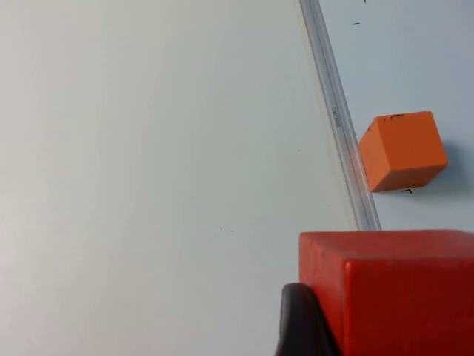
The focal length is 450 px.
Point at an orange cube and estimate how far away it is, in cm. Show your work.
Location: (402, 150)
Edges: (362, 157), (442, 145)
Size in pixels = sqrt((442 - 362)^2 + (157 - 145)^2) = 81 px
Physical size: about 6.8 cm
Depth = focal length * physical size / size in pixels = 450 * 6.8 / 81 = 37.8 cm
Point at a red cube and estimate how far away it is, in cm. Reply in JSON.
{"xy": [394, 291], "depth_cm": 9.5}
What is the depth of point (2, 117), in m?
0.428
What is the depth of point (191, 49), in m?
0.470
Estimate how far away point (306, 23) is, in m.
0.488
